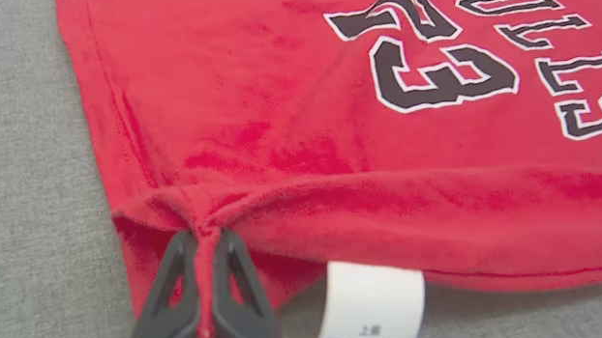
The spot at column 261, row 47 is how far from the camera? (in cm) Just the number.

25.3

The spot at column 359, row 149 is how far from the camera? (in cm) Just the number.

21.1

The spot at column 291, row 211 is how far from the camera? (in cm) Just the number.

13.8

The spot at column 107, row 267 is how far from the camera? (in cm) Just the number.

15.7

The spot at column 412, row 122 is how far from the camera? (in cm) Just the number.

23.0

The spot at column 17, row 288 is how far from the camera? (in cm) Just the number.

14.6

